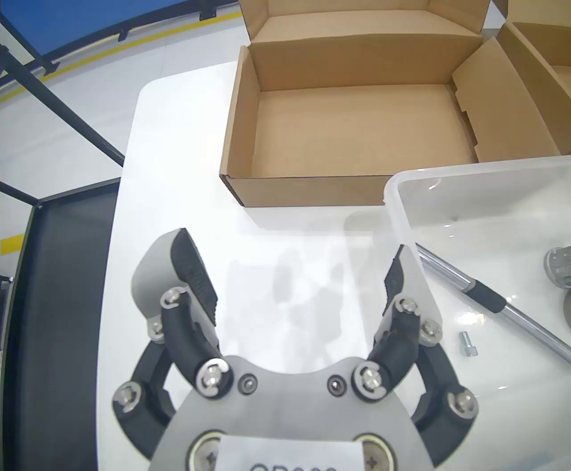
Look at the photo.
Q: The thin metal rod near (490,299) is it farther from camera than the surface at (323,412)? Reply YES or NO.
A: YES.
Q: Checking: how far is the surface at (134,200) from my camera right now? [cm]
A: About 28.9 cm.
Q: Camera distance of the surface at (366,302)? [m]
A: About 0.219 m.
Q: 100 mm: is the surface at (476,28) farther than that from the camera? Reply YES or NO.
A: YES.
